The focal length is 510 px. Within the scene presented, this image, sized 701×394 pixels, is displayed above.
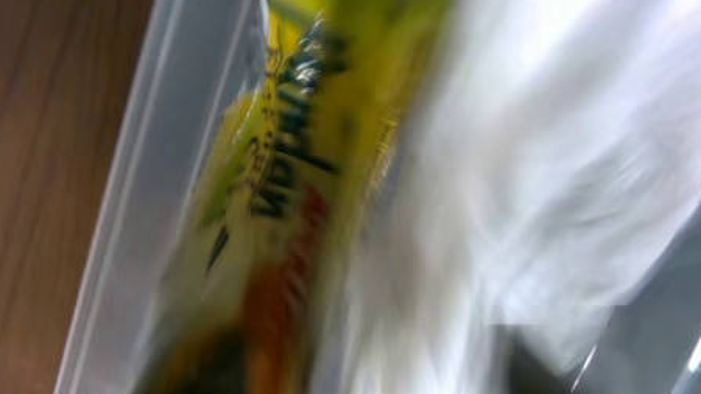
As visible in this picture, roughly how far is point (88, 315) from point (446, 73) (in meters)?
0.188

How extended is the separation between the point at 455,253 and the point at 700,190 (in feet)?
0.325

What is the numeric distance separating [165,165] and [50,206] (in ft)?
0.185

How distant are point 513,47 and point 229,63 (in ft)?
0.361

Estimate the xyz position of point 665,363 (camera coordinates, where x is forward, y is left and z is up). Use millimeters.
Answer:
(206, -132, -70)

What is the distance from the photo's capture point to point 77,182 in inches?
8.70

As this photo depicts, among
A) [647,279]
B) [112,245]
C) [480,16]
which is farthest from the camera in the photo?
[112,245]

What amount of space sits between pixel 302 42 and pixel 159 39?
0.212 feet

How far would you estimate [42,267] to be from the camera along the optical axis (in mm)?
230

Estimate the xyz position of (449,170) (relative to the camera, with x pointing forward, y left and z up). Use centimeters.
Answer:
(18.9, -3.8, 1.0)

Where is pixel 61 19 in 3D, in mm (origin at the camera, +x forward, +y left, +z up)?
(208, 117, 73)

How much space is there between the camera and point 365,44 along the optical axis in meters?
0.181

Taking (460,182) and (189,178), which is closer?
(460,182)

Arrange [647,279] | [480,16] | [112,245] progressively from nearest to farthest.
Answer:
[480,16] → [647,279] → [112,245]

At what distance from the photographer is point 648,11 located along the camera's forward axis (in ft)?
0.578

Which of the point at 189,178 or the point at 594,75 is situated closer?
the point at 594,75

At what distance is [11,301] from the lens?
9.24 inches

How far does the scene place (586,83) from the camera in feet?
0.598

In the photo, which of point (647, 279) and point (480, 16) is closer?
point (480, 16)

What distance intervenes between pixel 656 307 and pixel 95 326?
0.241 meters

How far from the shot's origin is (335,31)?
0.594 feet

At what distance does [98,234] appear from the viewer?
8.81 inches

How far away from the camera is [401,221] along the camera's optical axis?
0.193 meters
